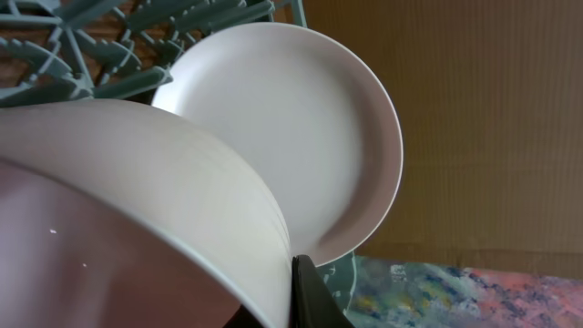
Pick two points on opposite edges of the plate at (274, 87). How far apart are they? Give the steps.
True size ~ 16.9 cm
Edge pixels: (213, 35), (384, 217)
Size in pixels = sqrt((384 - 213)**2 + (217 - 35)**2) = 250 px
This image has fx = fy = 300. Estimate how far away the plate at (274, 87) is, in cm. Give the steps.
Depth = focal length * true size / size in pixels = 300 * 16.9 / 250 = 20.3 cm
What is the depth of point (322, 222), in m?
0.241
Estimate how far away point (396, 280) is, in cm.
63.3
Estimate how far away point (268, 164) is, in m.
0.230
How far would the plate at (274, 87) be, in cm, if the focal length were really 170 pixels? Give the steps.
Depth = focal length * true size / size in pixels = 170 * 16.9 / 250 = 11.5 cm
